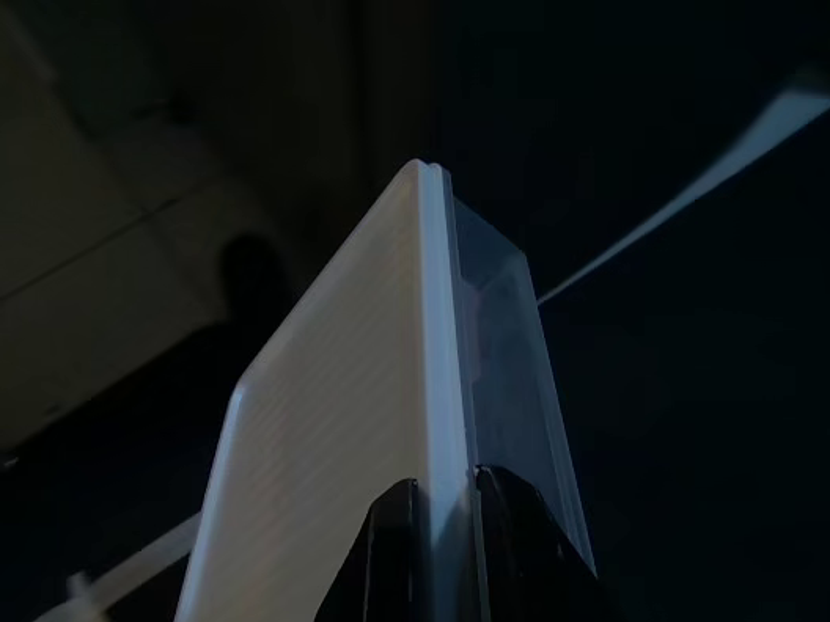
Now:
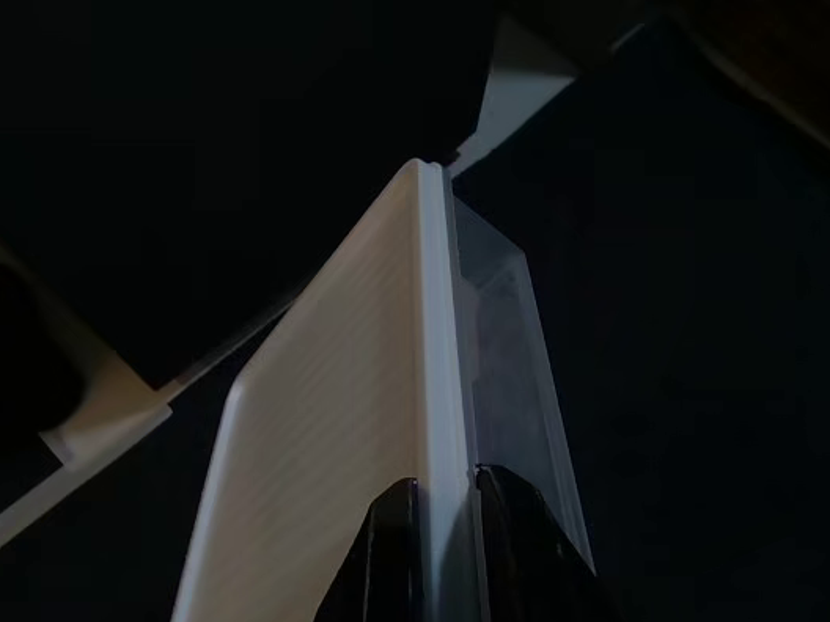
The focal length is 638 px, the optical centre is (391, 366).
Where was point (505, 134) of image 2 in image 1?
[757, 152]
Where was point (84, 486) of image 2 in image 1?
hidden
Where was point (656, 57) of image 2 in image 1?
out of view
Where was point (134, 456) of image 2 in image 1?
hidden
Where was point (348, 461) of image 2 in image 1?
moved
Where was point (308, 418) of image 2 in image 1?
moved
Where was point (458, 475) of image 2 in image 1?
moved
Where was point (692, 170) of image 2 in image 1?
out of view
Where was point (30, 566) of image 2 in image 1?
hidden
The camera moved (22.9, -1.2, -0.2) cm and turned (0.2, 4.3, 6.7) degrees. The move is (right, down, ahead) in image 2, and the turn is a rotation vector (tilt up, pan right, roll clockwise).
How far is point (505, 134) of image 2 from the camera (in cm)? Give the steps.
Match in image 1: (757, 152)
Lens distortion: small
With the camera's turn undone = (757, 152) rotated by (-0.2, -4.3, -6.7) degrees = (670, 125)
Disparity in x = 670 − 505 = 165 px
Pixels from centre = 670 − 391 = 279 px
Depth = (focal length × move right − pixels from centre × move ahead) ÷ disparity = (638 × 22.9 − 279 × (-0.2)) ÷ 165 = (14610.2 − (-55.8)) ÷ 165 = 14666 ÷ 165 = 88.9 cm
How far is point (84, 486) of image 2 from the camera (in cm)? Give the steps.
Match in image 1: hidden, so can't triangulate
Estimated depth ≈ 70.3 cm
